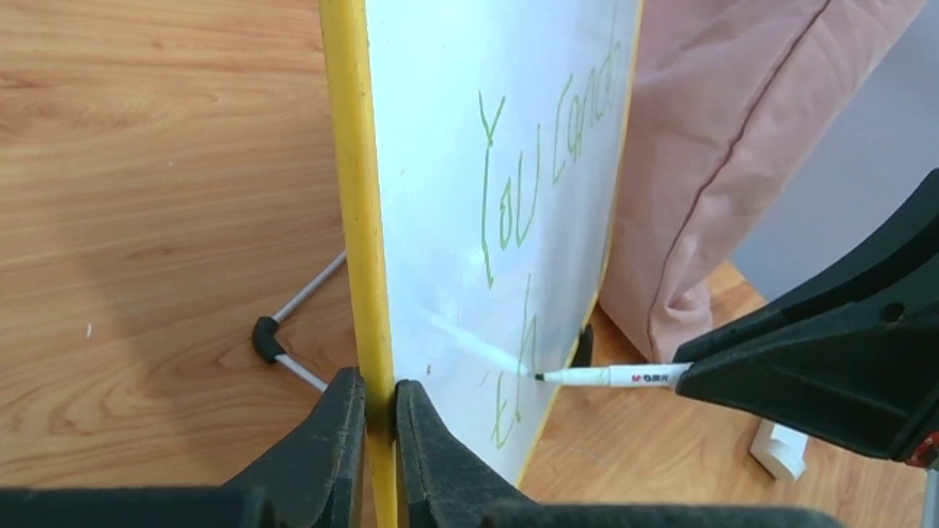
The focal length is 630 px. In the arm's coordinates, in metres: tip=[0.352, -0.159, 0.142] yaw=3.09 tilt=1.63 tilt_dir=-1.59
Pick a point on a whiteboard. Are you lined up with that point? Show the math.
Whiteboard: pixel (502, 35)
Going straight down, the gripper lands at: (380, 390)
Offset right in the picture ≈ 0.002 m
Offset up in the picture ≈ 0.073 m
Picture right, in the arm's axes = (cos(yaw), sin(yaw)) = (cos(3.09), sin(3.09)) = (-0.999, 0.052)
Picture up, in the arm's axes = (-sin(yaw), cos(yaw)) = (-0.052, -0.999)
Move = offset right · picture right + offset up · picture up = 0.002 · (-0.999, 0.052) + 0.073 · (-0.052, -0.999) = (-0.006, -0.073) m
New position = tip + move = (0.352, -0.159) + (-0.006, -0.073) = (0.346, -0.232) m
Length of the move = √((-0.006)² + (-0.073)²) = 0.073 m
Lined up (within 0.02 m)? 0.073 ≥ 0.02, so no
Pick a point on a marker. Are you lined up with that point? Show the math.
Marker: pixel (652, 374)
Going straight down, the gripper lands at: (380, 390)
Offset right in the picture ≈ 0.148 m
Offset up in the picture ≈ 0.083 m
Picture right, in the arm's axes = (cos(yaw), sin(yaw)) = (cos(3.09), sin(3.09)) = (-0.999, 0.052)
Picture up, in the arm's axes = (-sin(yaw), cos(yaw)) = (-0.052, -0.999)
Move = offset right · picture right + offset up · picture up = 0.148 · (-0.999, 0.052) + 0.083 · (-0.052, -0.999) = (-0.152, -0.075) m
New position = tip + move = (0.352, -0.159) + (-0.152, -0.075) = (0.200, -0.234) m
Length of the move = √((-0.152)² + (-0.075)²) = 0.169 m
Lined up (within 0.02 m)? 0.169 ≥ 0.02, so no
